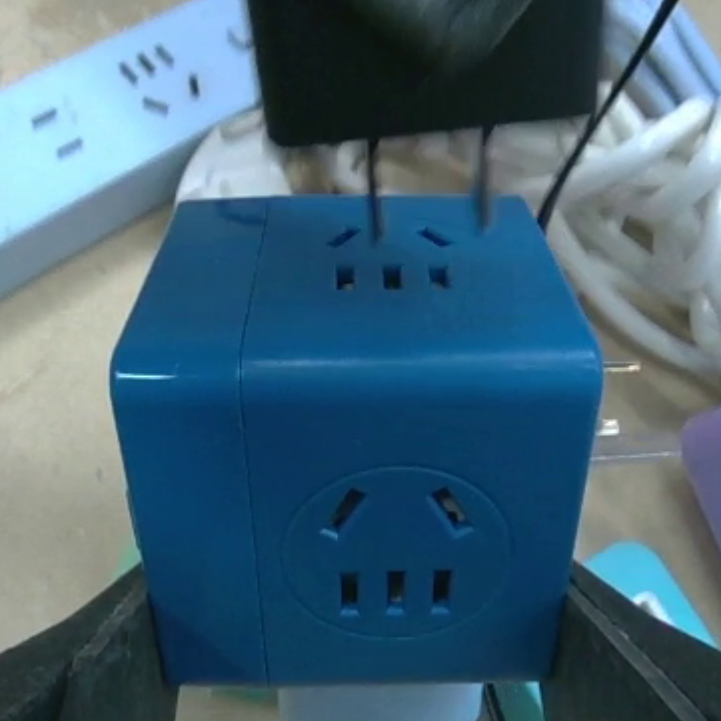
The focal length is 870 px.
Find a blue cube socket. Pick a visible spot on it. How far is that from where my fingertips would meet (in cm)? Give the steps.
Where the fingertips would meet: at (362, 575), depth ≈ 14.8 cm
Blue cube socket: at (350, 410), depth ≈ 10.3 cm
Ahead = object depth - fingertip depth = 10.3 - 14.8 = -4.5 cm
Right of the fingertips ≈ -0.1 cm
Down from the fingertips ≈ -2.7 cm
Distance = √(ahead² + right² + down²) = √((-4.5)² + (-0.1)² + (-2.7)²) = 5.2 cm
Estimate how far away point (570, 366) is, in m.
0.102
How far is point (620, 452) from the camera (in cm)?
26.5
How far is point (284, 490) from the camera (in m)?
0.108
